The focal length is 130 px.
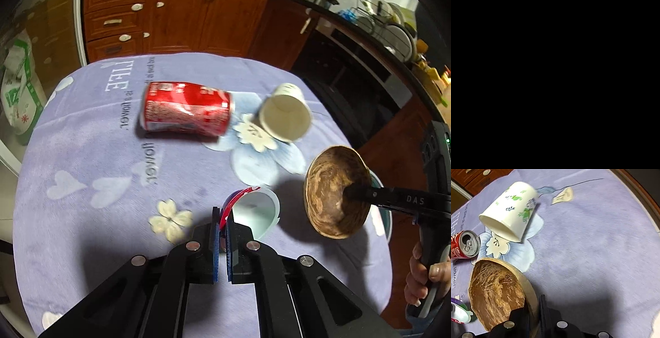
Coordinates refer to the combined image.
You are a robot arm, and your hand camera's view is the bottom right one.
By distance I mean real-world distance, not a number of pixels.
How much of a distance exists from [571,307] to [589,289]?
0.030 meters

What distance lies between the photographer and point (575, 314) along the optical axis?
14.1cm

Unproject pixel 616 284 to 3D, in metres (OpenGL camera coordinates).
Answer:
(0.071, -0.034, -0.140)

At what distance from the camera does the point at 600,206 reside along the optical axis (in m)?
0.184

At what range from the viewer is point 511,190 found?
18.0 centimetres

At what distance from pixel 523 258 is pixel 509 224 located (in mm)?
55

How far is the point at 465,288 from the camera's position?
0.698 ft

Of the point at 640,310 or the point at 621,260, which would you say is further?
the point at 621,260

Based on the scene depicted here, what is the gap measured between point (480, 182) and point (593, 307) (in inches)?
55.51

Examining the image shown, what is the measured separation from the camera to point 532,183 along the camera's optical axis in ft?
0.843

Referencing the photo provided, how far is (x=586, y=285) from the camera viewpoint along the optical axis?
15.1 cm

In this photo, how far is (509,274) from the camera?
138 millimetres

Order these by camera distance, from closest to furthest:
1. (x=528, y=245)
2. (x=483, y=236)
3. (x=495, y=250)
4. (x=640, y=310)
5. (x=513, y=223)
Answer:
(x=640, y=310), (x=513, y=223), (x=528, y=245), (x=495, y=250), (x=483, y=236)

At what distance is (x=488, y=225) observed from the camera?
0.639ft

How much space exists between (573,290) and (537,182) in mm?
225

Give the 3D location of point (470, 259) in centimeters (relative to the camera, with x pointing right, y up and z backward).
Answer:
(-17.4, -0.8, -23.7)

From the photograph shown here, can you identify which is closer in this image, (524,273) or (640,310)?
(640,310)
